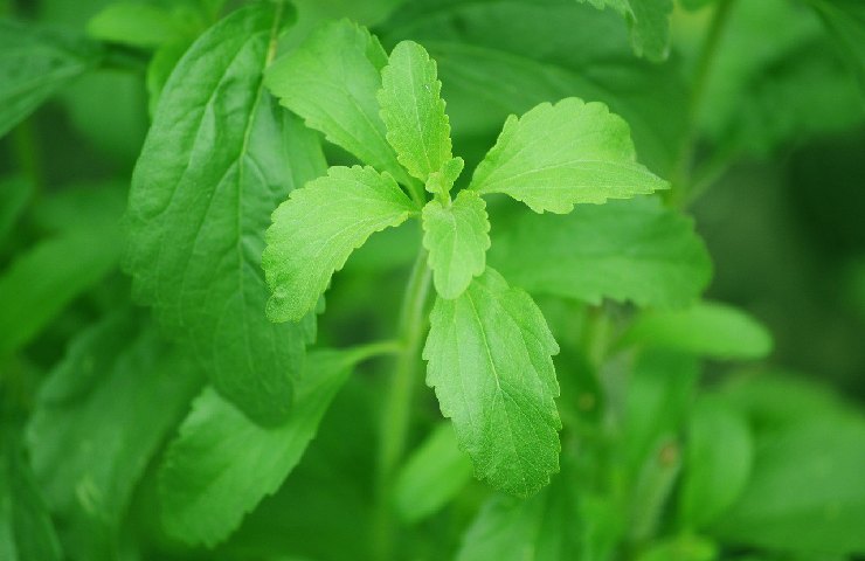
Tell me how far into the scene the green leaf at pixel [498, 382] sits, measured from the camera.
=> Its depth is about 20.1 cm.
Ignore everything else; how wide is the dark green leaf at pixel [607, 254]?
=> Probably around 1.7 cm.
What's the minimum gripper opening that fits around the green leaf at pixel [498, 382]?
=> About 1.6 cm.
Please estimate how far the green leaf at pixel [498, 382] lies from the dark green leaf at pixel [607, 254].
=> That's roughly 5.7 cm.
